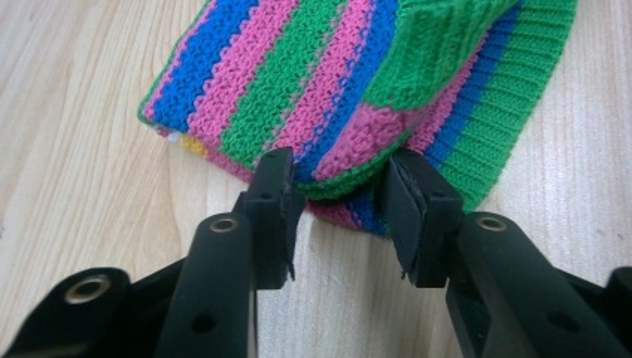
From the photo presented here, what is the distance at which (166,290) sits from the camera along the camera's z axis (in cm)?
6.5

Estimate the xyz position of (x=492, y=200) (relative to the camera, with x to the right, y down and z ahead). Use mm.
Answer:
(54, 6, 98)

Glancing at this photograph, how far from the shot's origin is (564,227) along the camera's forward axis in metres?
0.10

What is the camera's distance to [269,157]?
0.313 ft

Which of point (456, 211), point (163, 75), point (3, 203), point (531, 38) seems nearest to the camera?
point (456, 211)

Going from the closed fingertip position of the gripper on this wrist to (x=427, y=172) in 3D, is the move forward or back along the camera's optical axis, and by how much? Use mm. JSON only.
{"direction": "back", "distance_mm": 30}

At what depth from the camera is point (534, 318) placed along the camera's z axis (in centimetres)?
4.8

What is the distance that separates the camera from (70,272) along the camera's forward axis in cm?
14.7

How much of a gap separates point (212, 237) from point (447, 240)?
0.169ft

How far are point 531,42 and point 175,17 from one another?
17.2 centimetres

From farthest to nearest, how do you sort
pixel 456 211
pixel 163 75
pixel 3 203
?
pixel 3 203 > pixel 163 75 > pixel 456 211

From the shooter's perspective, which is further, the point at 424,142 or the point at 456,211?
the point at 424,142

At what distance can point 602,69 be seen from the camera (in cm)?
10.5

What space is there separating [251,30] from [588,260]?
0.427 ft

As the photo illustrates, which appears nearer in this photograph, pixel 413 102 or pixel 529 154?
pixel 413 102

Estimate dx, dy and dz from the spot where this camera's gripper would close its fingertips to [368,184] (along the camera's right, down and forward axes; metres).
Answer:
(0.006, 0.000, -0.012)

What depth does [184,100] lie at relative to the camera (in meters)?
0.12

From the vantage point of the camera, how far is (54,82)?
0.20 m

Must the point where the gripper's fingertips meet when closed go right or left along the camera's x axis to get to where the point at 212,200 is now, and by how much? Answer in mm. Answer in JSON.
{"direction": "left", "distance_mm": 53}

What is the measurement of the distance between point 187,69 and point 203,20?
21mm

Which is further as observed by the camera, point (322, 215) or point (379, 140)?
point (322, 215)

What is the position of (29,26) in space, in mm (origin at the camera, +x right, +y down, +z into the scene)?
(-202, -108, 226)

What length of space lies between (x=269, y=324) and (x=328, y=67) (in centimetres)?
9.1

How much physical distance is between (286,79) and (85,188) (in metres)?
0.12

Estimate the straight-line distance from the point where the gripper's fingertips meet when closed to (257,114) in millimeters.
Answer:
39

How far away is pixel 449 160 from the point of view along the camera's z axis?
9.8cm

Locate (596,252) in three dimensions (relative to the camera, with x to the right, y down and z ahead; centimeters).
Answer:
(8.0, 2.1, 9.2)
